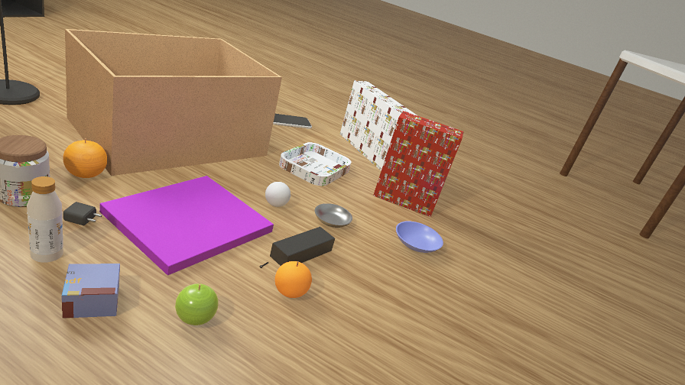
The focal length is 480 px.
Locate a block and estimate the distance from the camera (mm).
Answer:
[302, 246], 918 mm

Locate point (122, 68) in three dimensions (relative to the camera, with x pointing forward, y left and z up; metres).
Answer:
(1.218, 0.557, 0.315)

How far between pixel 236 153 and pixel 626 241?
1136mm

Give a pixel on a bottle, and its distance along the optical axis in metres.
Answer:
(45, 221), 0.730 metres

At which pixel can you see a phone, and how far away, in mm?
(291, 121), 1533 mm

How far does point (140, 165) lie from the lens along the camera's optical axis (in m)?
1.057

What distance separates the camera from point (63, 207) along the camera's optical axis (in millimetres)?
894

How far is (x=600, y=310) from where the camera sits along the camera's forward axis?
104.7cm

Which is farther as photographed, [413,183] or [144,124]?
[413,183]

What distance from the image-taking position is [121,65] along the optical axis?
1.213 meters

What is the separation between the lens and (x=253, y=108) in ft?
3.872

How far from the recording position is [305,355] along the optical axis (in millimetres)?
734

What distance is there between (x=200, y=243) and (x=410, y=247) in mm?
442

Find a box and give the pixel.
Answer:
[91, 290]

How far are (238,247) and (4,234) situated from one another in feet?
1.259

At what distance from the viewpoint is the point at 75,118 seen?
114.5cm

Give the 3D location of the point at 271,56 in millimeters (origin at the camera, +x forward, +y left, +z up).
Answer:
(2166, 322, 612)

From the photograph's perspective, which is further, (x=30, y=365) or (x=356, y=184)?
(x=356, y=184)

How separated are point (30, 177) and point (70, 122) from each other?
386 millimetres

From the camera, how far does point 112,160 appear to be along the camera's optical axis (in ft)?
3.302

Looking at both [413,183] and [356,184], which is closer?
[413,183]
